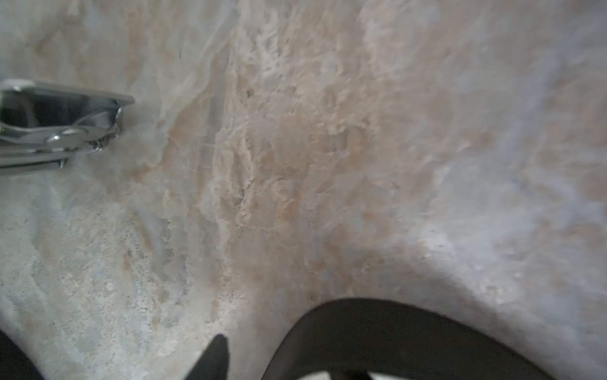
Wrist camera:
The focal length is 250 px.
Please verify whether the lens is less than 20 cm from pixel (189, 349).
Yes

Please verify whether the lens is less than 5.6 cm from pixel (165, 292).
No

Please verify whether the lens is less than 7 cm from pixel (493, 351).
No

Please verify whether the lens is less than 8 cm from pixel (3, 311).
No

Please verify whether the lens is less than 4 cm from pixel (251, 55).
No

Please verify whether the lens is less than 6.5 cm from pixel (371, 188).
No

